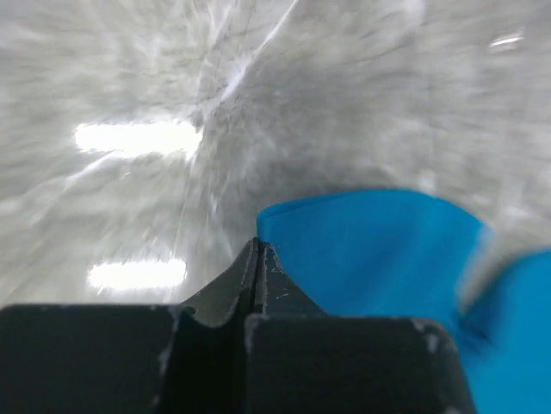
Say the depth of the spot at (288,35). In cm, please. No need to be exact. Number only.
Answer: 18
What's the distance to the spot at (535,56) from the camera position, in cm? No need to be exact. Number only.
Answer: 20
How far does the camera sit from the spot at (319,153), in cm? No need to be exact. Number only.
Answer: 19
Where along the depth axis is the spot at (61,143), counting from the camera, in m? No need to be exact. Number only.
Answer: 0.17
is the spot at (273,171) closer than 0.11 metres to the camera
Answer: No.
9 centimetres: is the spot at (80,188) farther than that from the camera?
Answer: Yes.
